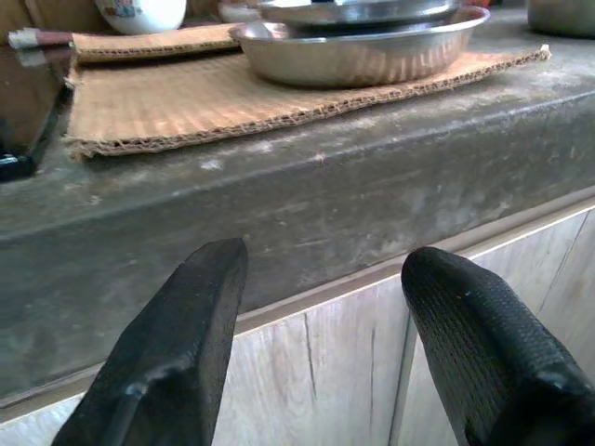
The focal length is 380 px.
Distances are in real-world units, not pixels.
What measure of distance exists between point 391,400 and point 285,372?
5.25 inches

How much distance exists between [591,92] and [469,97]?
7.2 cm

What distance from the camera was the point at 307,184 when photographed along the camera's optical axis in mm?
162

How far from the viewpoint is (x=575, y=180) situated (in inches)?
9.72

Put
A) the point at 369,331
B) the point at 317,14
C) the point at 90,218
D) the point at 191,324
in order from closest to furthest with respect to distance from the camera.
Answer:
the point at 191,324 < the point at 90,218 < the point at 317,14 < the point at 369,331

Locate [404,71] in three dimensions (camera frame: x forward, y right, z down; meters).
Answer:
(0.202, 0.058, -0.083)

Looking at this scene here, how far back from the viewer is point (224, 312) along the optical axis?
0.075m

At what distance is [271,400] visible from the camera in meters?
0.242

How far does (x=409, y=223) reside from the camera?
20.2 centimetres

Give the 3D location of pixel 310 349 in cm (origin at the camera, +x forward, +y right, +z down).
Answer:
(22.9, 0.8, 7.6)

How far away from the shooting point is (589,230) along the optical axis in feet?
0.952

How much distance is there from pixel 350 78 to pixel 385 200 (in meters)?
0.071

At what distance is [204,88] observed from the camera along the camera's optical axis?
235 mm

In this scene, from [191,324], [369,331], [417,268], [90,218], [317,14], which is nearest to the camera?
[191,324]

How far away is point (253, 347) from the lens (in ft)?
0.678

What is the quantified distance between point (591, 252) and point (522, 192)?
5.69 inches

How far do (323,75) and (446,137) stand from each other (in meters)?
0.074

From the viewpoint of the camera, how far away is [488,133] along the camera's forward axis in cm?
19.1

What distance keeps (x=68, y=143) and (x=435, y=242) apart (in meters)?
0.190

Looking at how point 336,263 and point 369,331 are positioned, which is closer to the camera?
point 336,263

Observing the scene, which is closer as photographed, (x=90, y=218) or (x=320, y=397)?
(x=90, y=218)

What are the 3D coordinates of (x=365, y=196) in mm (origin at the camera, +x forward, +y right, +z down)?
(179, 32, -13)
